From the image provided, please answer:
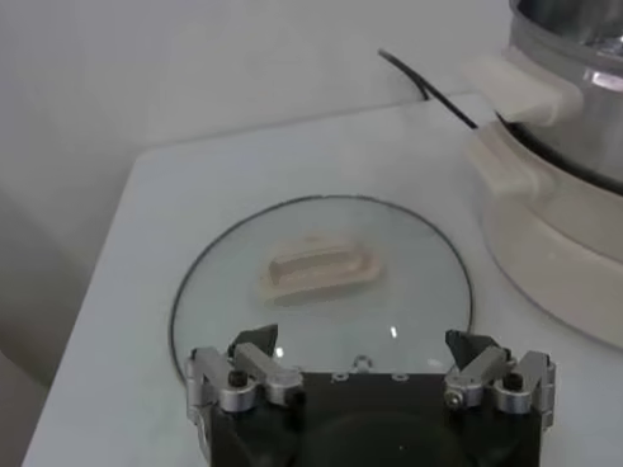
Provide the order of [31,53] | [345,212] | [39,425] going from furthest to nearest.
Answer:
[31,53] > [345,212] > [39,425]

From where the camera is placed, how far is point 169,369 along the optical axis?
36.3 centimetres

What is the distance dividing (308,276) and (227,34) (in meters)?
0.35

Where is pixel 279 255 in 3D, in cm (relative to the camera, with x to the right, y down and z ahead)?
(-2.8, 2.0, 38.1)

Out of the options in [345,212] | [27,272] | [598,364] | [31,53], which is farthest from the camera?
[27,272]

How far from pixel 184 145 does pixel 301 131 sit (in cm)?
17.1

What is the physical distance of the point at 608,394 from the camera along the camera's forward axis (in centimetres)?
29.8

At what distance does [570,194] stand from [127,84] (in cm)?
54.0

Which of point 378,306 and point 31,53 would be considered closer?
point 378,306

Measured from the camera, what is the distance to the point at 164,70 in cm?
56.4

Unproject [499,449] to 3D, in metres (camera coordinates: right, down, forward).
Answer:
(0.056, 0.064, 0.119)

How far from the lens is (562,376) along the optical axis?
313 millimetres

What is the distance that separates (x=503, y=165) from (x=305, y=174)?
279 mm

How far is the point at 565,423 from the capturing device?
0.29m

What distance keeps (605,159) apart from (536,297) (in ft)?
0.48

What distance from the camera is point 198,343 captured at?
1.231 feet

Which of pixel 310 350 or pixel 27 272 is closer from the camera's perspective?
pixel 310 350

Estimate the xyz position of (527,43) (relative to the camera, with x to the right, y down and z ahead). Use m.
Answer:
(0.144, -0.126, 0.267)

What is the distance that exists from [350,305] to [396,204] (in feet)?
0.48

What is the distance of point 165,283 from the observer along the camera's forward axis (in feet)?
1.42

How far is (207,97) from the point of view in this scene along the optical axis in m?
0.59

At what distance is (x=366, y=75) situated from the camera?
60.7 cm

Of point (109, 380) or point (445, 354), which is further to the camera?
point (109, 380)
